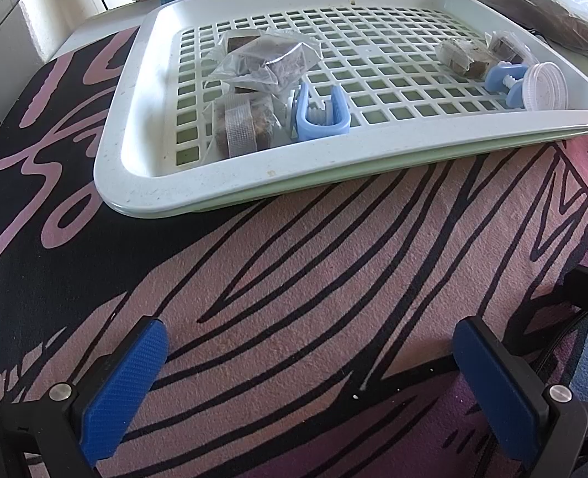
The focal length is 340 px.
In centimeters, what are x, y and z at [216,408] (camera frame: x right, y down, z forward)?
(-2.6, 5.6, 10.1)

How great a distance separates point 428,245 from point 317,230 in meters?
0.046

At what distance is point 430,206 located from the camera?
0.471ft

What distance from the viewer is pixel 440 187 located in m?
0.150

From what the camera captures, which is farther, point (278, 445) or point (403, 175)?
point (403, 175)

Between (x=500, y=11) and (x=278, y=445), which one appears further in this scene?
(x=500, y=11)

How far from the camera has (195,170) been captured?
0.110 m

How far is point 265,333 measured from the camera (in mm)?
115

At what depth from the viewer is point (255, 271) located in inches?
5.10

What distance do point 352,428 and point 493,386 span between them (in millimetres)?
46

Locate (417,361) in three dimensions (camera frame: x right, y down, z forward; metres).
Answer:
(0.042, 0.043, 0.107)

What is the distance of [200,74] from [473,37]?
241 mm

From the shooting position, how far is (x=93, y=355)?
4.33 inches

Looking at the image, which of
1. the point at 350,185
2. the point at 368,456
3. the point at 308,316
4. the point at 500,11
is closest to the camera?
the point at 368,456

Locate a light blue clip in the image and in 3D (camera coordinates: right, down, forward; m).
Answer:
[323, 117], at (0.012, -0.050, 0.134)

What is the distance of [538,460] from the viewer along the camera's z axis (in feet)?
0.133

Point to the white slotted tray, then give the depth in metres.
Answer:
(361, 167), 0.113 metres

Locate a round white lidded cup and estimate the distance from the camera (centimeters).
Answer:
[546,95], 15.1 centimeters

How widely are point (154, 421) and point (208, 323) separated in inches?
1.66

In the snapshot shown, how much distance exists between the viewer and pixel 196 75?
0.195 meters
